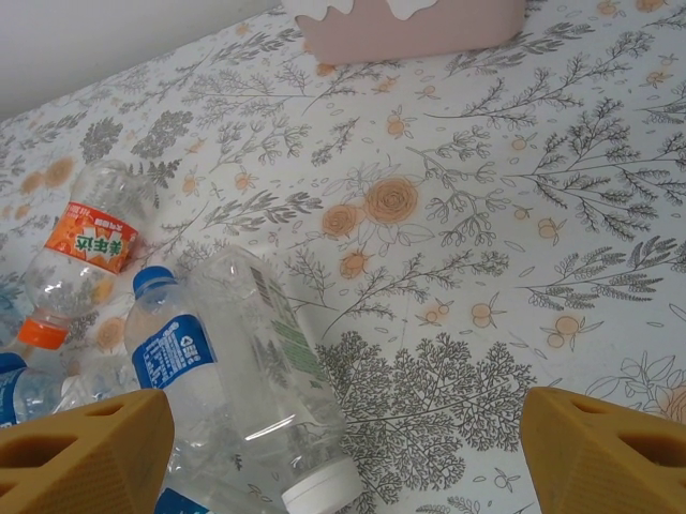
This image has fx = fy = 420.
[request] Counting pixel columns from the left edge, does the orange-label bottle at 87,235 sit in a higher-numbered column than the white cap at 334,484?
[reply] no
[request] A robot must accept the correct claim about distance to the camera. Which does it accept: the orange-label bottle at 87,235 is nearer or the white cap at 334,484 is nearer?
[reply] the white cap is nearer
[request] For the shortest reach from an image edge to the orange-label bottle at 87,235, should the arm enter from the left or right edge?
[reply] left
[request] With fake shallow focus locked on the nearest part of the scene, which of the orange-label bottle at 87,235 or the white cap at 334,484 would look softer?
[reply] the orange-label bottle
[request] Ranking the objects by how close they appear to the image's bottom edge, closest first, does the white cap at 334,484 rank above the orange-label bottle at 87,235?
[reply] yes
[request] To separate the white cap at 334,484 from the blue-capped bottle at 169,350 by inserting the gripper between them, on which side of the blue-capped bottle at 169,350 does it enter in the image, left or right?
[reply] right
